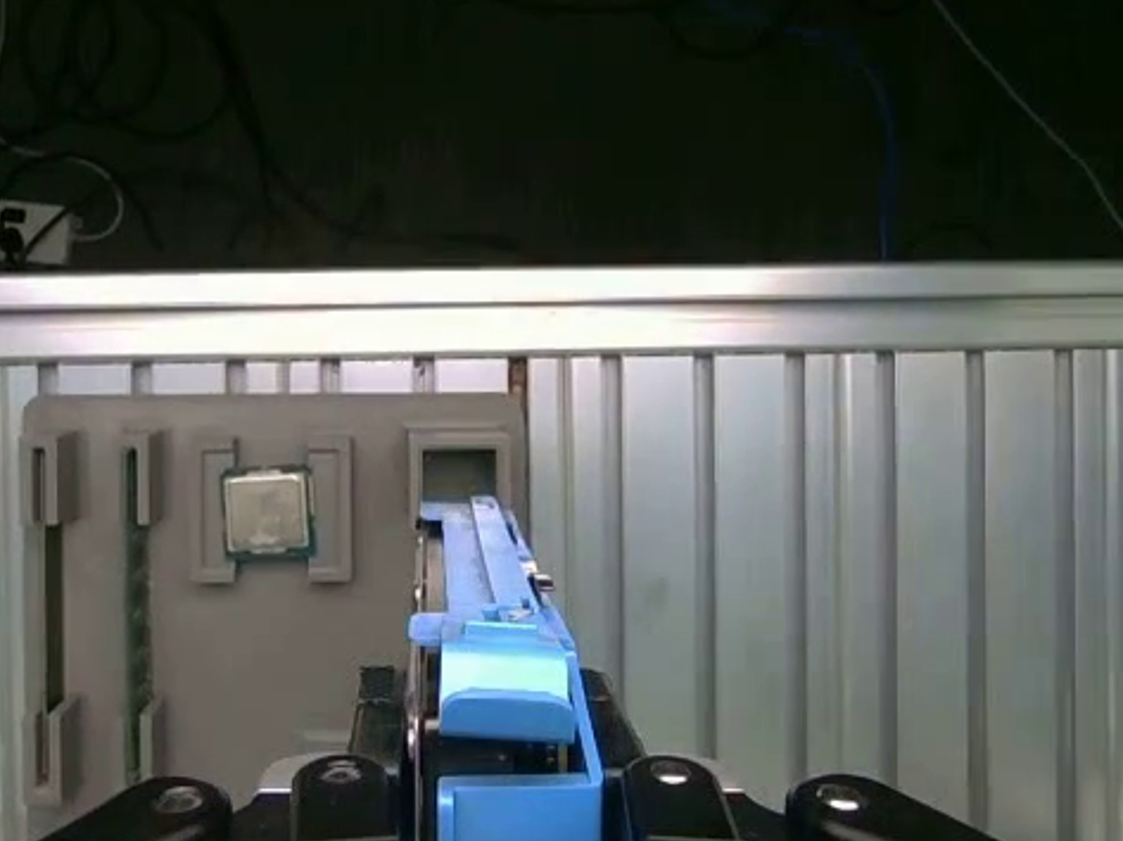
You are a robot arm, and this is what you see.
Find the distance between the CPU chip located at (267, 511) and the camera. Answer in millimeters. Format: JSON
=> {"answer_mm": 374}
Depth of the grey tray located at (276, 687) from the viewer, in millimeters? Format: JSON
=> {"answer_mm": 387}
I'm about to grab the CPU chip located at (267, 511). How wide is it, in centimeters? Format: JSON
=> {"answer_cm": 3.4}
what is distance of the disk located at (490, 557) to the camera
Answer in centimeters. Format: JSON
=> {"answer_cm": 18.9}
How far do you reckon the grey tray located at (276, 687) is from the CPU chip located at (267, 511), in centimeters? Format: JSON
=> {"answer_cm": 7.6}
